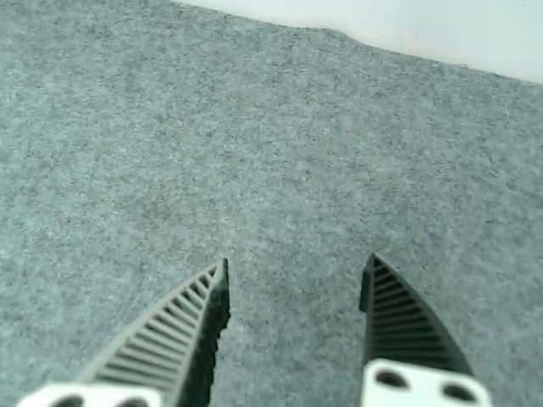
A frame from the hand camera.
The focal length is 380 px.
### Does point (179, 65) lie beyond 20 cm of the camera?
yes

### Which of these is closer to the viewer: point (281, 299) or point (363, 195)?
point (281, 299)

### Estimate how far from the lens point (206, 176) is. Answer in centimetres. Leave out the unit.
24.5

### Order point (299, 50) and point (22, 384) by distance to the camera: which is closest?
point (22, 384)

### If I'm looking through this camera, how far away is point (131, 62) in centimetres? Leave out the unit.
29.1

### Say how far point (179, 65) is from point (299, 50). Answer in centimetres. Leave out the unit.
9.5

